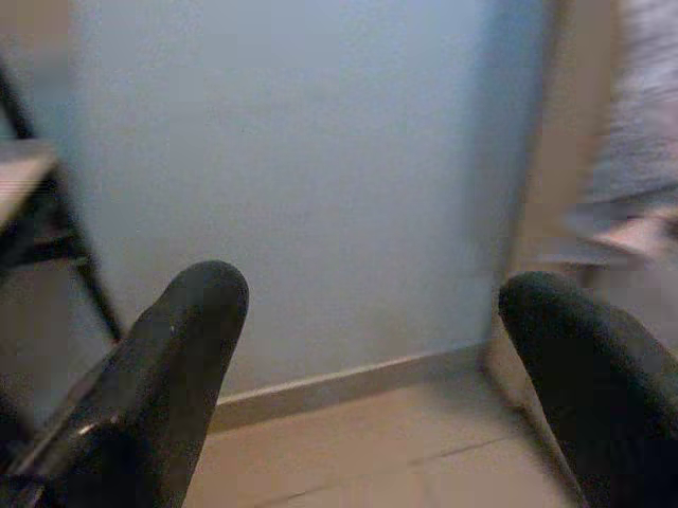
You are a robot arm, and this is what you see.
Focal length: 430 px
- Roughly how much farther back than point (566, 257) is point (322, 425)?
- Around 34.2 cm
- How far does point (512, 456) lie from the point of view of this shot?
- Around 85.7 cm
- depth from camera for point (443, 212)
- Around 79.8 cm
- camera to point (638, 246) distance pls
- Around 51.9 cm
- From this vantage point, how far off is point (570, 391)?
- Around 7.7 cm
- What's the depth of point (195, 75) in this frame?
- Around 57.3 cm
